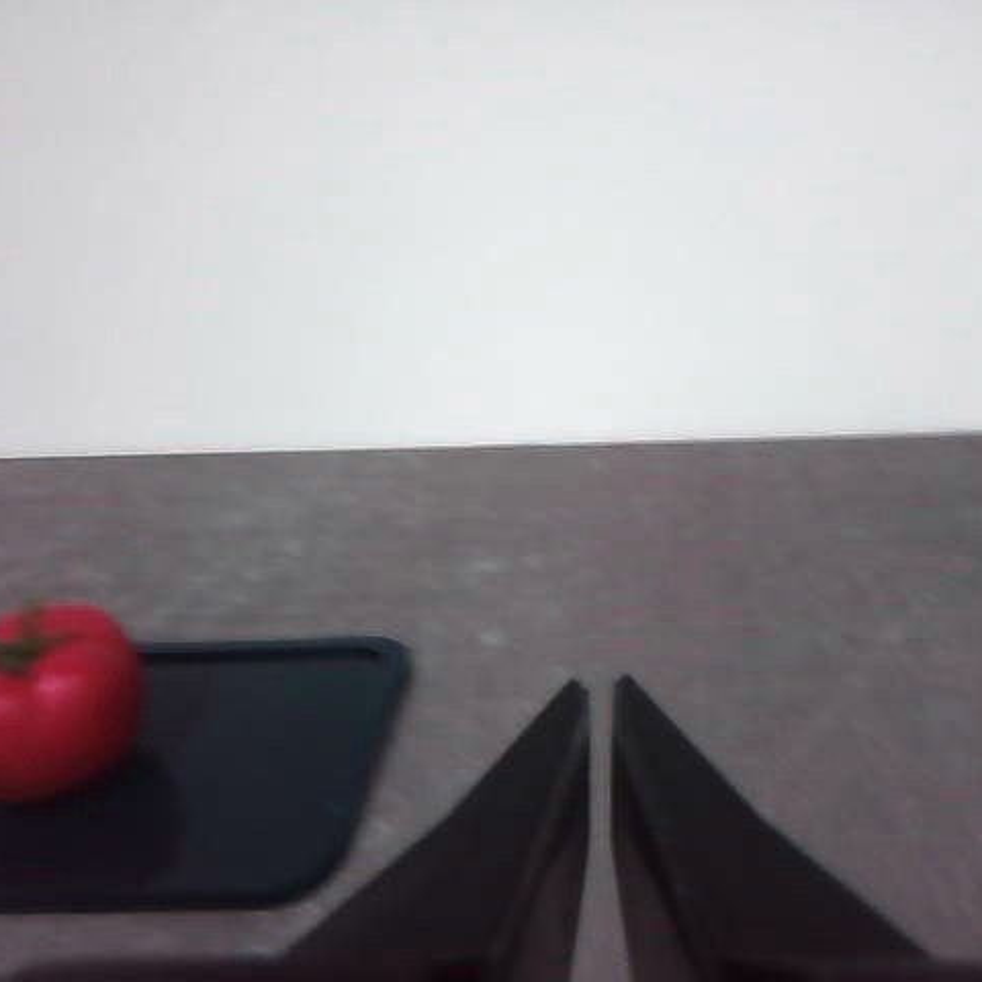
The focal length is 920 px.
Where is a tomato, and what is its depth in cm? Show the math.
Pixel: (31, 698)
Edge pixels: (14, 610), (59, 793)
Apparent size = sqrt((59 - 14)**2 + (793 - 610)**2) = 188 px
Physical size ~ 7.9 cm
Depth = focal length * physical size / apparent size = 920 * 7.9 / 188 = 38.7 cm
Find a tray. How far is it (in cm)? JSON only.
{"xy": [252, 788], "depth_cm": 38.2}
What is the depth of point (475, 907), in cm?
7.2
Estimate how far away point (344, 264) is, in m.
0.68
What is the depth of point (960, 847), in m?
0.35
